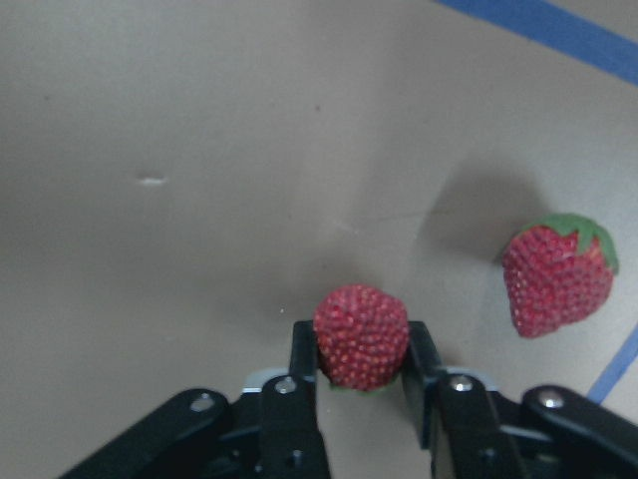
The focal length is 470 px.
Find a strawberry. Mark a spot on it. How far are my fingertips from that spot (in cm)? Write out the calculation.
Where the fingertips would meet: at (360, 351), depth ≈ 15.9 cm
Strawberry: at (559, 263), depth ≈ 13.2 cm
Forward = object depth - fingertip depth = 13.2 - 15.9 = -2.7 cm
Right of the fingertips ≈ 5.4 cm
Down from the fingertips ≈ -3.1 cm
Distance = √(forward² + right² + down²) = √((-2.7)² + 5.4² + (-3.1)²) = 6.8 cm
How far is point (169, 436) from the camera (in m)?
0.094
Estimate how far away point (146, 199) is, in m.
0.132
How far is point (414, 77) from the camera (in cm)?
12.8
